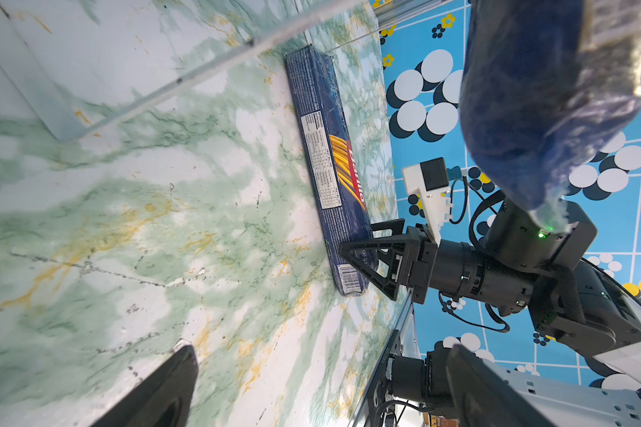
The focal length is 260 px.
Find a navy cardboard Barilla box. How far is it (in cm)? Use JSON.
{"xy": [311, 72], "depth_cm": 26.9}
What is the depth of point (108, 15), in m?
0.131
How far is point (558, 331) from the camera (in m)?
0.260
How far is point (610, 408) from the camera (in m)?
0.327
